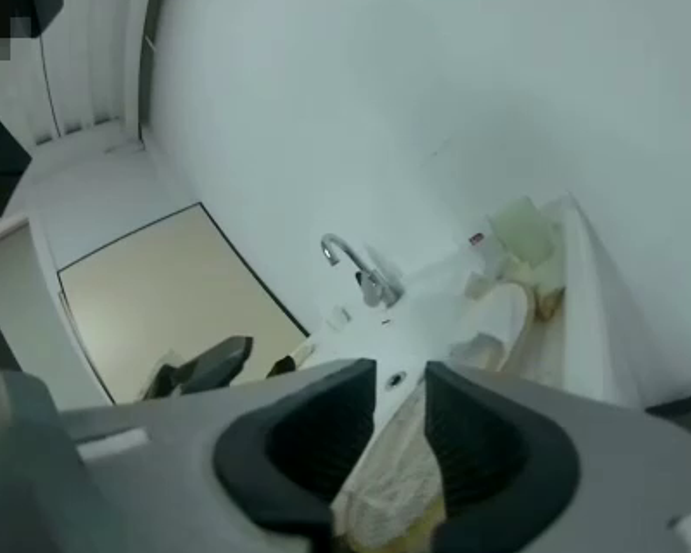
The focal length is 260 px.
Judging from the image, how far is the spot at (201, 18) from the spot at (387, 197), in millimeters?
1109 millimetres.
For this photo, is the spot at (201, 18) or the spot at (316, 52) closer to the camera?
The spot at (316, 52).
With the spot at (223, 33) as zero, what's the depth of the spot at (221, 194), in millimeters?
584 millimetres.
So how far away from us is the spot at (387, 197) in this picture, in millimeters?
615 millimetres.
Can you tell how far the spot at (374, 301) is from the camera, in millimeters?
689 millimetres.
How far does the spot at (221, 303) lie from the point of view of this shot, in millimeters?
1351 millimetres.
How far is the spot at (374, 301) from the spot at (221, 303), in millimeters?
978 millimetres.
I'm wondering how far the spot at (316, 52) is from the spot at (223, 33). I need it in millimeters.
517 millimetres.
